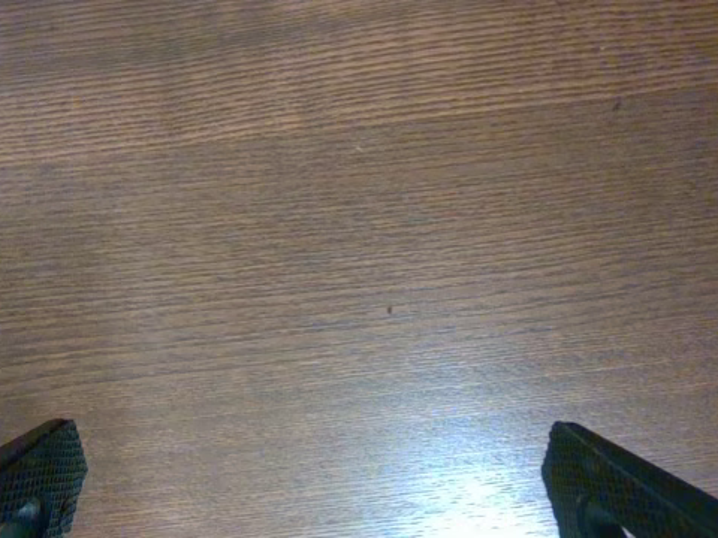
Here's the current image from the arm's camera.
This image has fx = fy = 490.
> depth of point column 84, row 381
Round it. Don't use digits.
twenty-one centimetres
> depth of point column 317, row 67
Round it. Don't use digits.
twenty-one centimetres
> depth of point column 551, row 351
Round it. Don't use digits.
twenty-four centimetres
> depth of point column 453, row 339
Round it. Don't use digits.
twenty-four centimetres
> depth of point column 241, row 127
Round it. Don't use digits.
twenty-one centimetres
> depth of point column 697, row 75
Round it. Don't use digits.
twenty-four centimetres
